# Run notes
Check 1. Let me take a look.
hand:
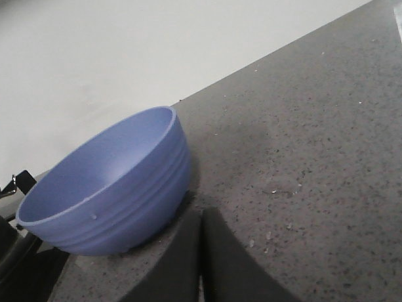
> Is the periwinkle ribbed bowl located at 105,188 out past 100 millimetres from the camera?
Yes.
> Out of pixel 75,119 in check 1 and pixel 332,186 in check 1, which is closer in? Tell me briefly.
Pixel 332,186 in check 1, by the look of it.
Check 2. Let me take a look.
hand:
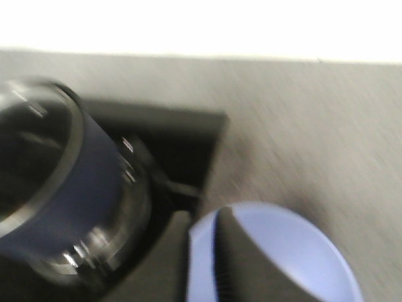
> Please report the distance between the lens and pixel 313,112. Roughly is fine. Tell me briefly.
Estimated at 404 millimetres.
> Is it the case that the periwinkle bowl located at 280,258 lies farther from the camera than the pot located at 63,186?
Yes.
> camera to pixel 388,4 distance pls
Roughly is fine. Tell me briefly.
About 363 millimetres from the camera.
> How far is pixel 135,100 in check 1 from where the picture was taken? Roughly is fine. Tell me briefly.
Approximately 581 millimetres.
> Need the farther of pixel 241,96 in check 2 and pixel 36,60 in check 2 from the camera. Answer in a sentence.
It's pixel 36,60 in check 2.
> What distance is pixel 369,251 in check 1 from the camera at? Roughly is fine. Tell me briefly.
Close to 160 millimetres.
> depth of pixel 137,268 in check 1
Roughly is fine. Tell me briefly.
242 millimetres or so.
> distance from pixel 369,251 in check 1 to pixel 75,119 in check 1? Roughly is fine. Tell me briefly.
About 548 millimetres, straight-line.
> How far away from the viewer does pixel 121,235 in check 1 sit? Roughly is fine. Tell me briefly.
Depth: 220 millimetres.
